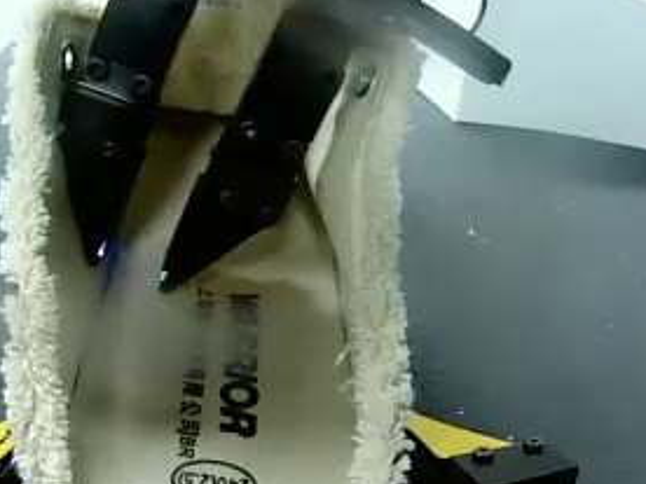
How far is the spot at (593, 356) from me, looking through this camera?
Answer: roughly 17.4 cm
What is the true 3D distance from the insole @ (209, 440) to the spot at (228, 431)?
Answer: roughly 0.5 cm
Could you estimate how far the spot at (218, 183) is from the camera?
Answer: roughly 12.3 cm
